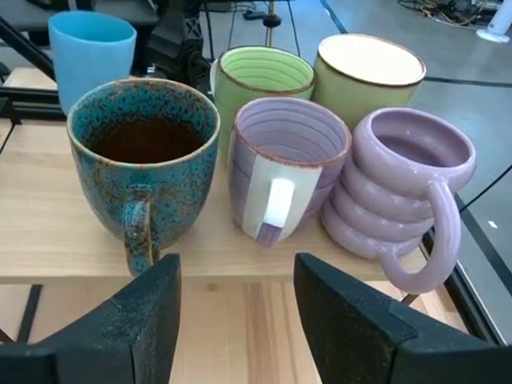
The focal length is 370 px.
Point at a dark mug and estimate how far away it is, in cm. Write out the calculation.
Position in the image: (144, 121)
Endpoints: (107, 83), (192, 221)
Apparent size = sqrt((192 - 107)**2 + (221 - 83)**2) = 162 px
Real size ~ 11.5 cm
Depth = focal length * real size / apparent size = 370 * 11.5 / 162 = 26.3 cm
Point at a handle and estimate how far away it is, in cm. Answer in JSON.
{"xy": [418, 282], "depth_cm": 25.3}
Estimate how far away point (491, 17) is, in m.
4.031
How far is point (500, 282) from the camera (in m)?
1.571
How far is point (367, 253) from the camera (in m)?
0.303
